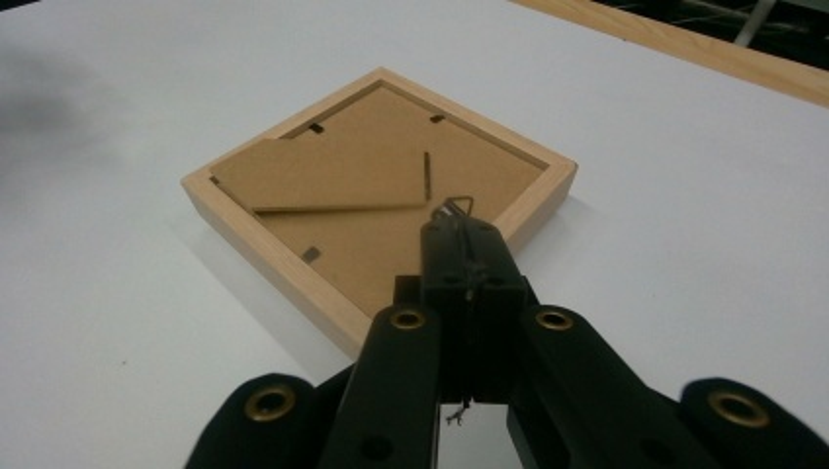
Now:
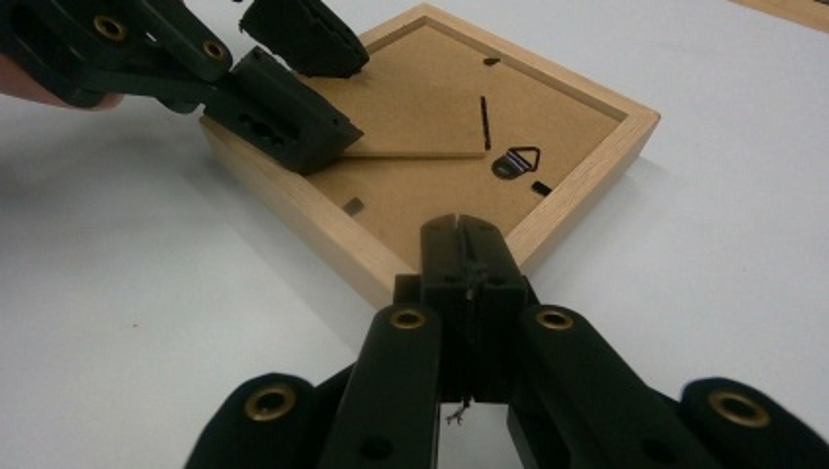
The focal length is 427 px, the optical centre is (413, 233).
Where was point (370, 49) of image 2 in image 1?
[332, 111]
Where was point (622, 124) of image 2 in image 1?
[544, 173]
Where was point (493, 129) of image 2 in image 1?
[434, 182]
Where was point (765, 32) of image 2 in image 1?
[688, 77]
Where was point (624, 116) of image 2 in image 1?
[546, 166]
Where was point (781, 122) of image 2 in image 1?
[696, 159]
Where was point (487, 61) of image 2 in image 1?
[433, 119]
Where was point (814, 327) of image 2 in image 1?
[709, 342]
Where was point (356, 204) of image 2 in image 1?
[313, 252]
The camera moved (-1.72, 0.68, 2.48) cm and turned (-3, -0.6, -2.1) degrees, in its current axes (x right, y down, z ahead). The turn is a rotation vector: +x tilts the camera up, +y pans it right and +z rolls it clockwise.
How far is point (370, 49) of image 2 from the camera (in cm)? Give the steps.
In image 1: (332, 111)
Lens distortion: small
With the camera's turn undone = (332, 111) rotated by (3, 0.6, 2.1) degrees = (340, 84)
Parallax in y = 84 - 49 = 35 px
Pixels from centre = 84 - 233 = -149 px
Depth = (focal length * move down - pixels from centre * move ahead) / parallax = (427 * 0.68 - (-149) * 2.48) / 35 = (290.36 - (-369.52)) / 35 = 659.88 / 35 = 18.9 cm
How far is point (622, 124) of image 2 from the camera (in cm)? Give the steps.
In image 1: (544, 173)
Lens distortion: small
With the camera's turn undone = (544, 173) rotated by (3, 0.6, 2.1) degrees = (553, 155)
Parallax in x = 553 - 622 = -69 px
Pixels from centre = 553 - 413 = 140 px
Depth = (focal length * move right - pixels from centre * move ahead) / parallax = (427 * (-1.72) - 140 * 2.48) / (-69) = (-734.44 - 347.2) / (-69) = -1081.64 / (-69) = 15.7 cm
